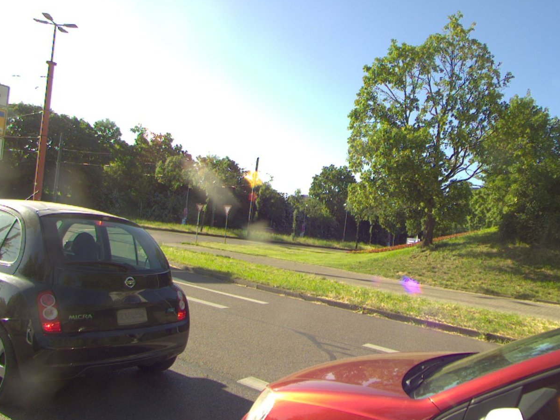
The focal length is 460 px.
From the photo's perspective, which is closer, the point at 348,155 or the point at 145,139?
the point at 348,155

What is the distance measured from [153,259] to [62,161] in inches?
2653

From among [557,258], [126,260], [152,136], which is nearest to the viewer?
[126,260]

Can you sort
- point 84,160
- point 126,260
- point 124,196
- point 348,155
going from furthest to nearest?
point 124,196, point 84,160, point 348,155, point 126,260

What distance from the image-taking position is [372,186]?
815 inches

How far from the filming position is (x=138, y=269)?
4128mm

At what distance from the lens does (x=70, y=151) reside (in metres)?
65.6

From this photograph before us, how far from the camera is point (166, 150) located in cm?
7560

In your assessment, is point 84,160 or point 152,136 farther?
point 152,136

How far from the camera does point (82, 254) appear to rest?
15.8 feet

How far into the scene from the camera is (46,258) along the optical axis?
3647mm

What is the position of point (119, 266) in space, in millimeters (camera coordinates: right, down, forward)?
(-1288, 444, 3787)

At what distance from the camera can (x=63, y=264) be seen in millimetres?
3686

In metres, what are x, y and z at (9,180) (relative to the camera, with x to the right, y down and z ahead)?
(-38.58, -3.87, 69.18)

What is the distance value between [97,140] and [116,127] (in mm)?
4230

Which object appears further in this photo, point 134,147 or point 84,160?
point 134,147

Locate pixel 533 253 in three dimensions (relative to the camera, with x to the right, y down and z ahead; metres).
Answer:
(10.99, 1.81, 19.13)

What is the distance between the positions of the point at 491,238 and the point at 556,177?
458cm

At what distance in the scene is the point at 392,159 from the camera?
19.8 m

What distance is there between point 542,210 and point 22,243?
21.3m

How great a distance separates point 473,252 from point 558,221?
150 inches

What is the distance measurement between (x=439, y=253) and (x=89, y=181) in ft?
187

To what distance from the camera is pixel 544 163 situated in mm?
20048
